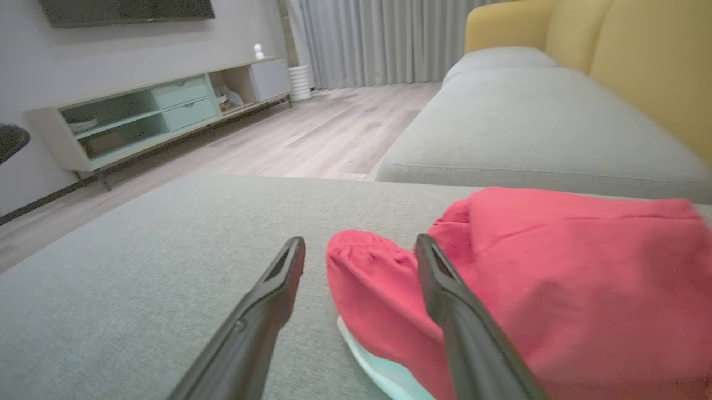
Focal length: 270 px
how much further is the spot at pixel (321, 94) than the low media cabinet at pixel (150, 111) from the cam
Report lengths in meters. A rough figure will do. 1.6 meters
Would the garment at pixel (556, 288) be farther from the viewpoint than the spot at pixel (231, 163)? No
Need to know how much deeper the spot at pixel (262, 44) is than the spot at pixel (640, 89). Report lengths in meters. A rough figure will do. 2.2 meters
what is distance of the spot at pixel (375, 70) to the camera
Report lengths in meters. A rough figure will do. 3.4 meters
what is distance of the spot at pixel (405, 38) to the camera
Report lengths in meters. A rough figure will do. 3.1 meters
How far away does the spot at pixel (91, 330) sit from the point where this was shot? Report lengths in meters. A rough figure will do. 0.2 meters
